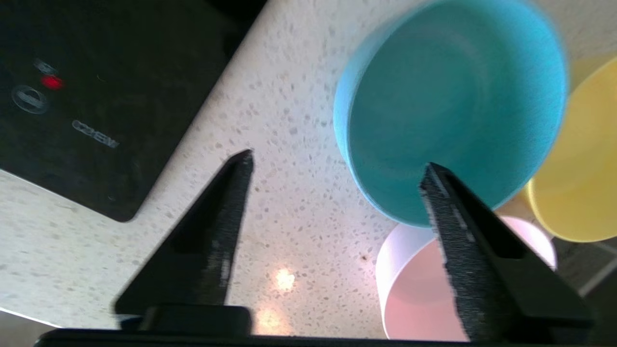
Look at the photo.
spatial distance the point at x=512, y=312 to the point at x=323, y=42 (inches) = 6
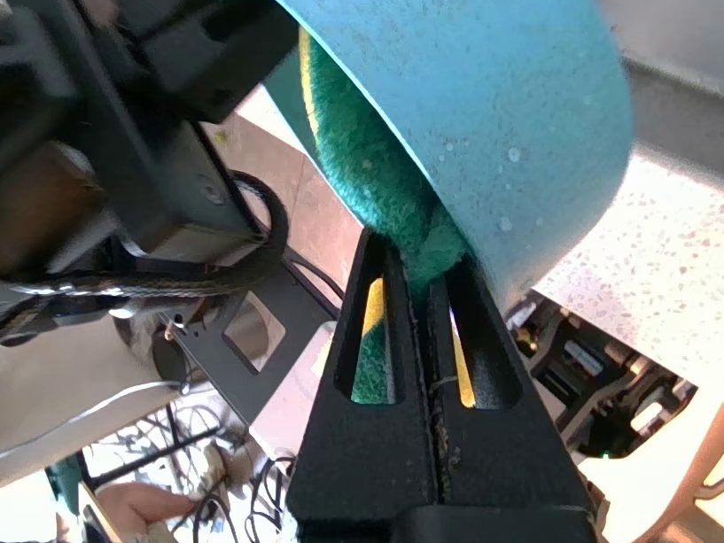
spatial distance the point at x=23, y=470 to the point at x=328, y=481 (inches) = 68
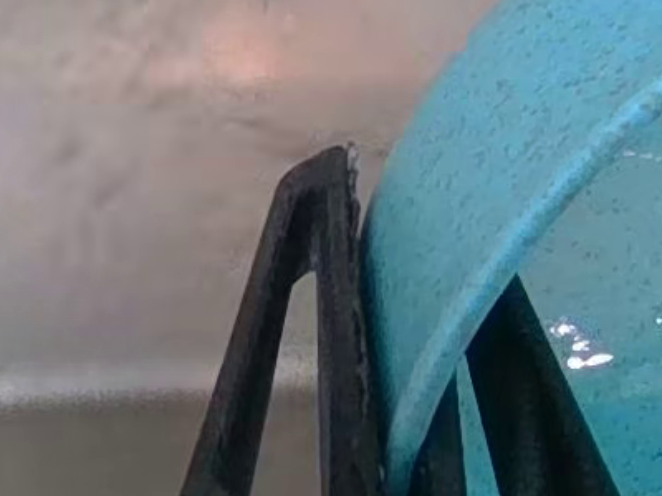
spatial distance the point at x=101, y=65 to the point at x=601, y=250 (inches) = 10
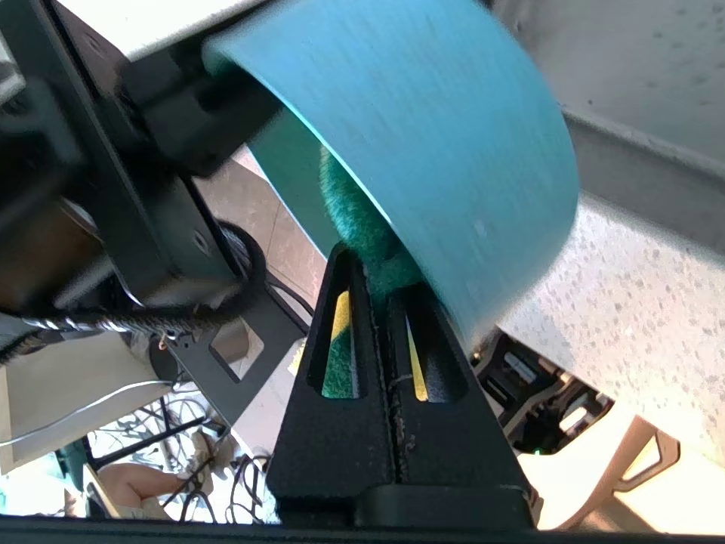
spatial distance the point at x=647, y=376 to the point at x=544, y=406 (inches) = 34
